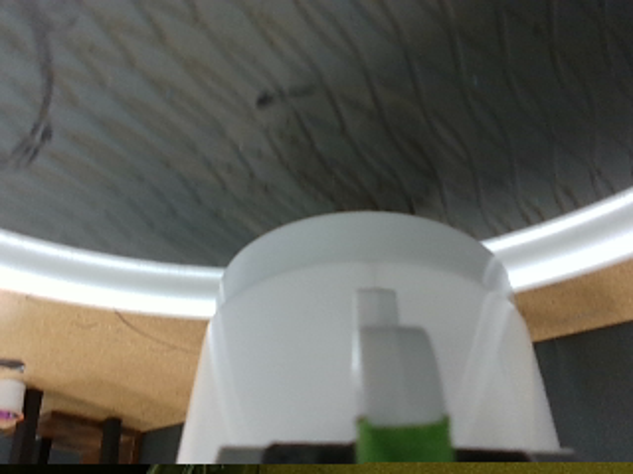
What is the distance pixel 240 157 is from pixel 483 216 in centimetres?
7.2

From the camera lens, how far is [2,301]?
2.018 ft

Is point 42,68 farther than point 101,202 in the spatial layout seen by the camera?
No

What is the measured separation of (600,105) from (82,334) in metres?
0.661

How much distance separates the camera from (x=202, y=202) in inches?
6.77

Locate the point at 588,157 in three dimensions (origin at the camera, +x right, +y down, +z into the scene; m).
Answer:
(0.066, -0.020, 0.153)

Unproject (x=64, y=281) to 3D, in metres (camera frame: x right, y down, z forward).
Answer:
(-0.083, 0.014, 0.193)

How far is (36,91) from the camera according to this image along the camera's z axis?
137mm

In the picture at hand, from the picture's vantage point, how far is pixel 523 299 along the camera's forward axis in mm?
621

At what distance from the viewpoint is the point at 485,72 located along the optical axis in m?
0.131

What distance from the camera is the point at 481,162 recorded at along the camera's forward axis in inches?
6.13

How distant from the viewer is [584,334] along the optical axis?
688mm

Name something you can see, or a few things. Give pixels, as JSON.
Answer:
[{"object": "cup", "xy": [297, 326]}]

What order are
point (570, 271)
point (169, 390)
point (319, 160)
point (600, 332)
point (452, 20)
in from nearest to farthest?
point (452, 20) < point (319, 160) < point (570, 271) < point (600, 332) < point (169, 390)

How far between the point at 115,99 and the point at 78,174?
32 mm

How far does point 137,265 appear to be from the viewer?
0.650ft

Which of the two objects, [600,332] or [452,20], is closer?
[452,20]

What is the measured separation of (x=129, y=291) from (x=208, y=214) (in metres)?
0.044
